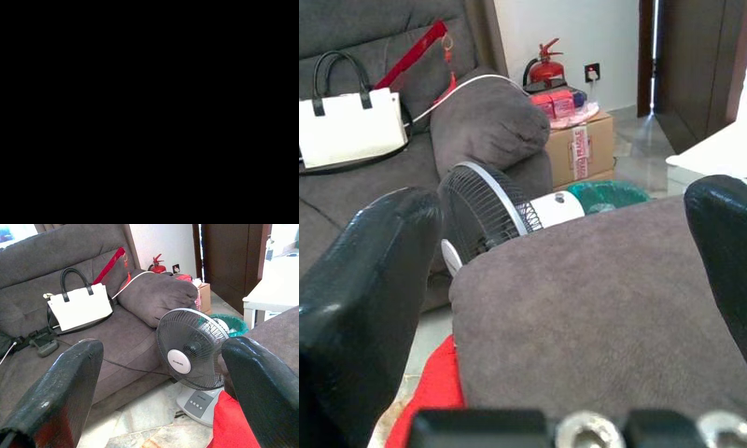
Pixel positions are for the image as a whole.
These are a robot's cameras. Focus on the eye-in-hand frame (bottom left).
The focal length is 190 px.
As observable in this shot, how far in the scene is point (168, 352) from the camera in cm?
71.6

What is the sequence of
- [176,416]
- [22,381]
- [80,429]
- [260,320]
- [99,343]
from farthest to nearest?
[260,320] > [176,416] > [22,381] > [99,343] > [80,429]

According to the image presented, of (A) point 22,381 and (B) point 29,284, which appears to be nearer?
(A) point 22,381

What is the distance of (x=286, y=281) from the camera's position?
44.76 inches

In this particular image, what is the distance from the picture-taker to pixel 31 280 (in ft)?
3.446

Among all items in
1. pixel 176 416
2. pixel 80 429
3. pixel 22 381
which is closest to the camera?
pixel 80 429

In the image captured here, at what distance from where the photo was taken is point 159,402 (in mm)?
1034

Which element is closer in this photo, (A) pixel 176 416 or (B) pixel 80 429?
(B) pixel 80 429

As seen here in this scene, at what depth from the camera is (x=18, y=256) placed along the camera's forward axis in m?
1.009

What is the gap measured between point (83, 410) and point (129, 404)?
105.4cm

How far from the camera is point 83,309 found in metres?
0.990

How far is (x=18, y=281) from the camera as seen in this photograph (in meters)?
1.032

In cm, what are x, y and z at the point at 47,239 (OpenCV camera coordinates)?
(-56.4, -53.9, 104.1)

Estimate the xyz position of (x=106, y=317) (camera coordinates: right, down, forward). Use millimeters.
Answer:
(-230, -101, 1010)

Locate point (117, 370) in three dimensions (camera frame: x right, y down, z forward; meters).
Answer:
(-0.134, 0.150, 0.811)

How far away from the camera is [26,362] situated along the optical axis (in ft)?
2.742

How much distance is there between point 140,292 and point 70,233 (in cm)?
55.8

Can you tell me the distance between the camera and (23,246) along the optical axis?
102.0 cm

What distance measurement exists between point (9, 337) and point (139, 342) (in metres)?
0.716

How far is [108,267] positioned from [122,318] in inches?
12.74

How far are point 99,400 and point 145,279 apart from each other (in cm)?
66.4

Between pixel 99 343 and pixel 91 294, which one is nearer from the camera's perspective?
pixel 99 343

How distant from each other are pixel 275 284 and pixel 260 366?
4.379 feet
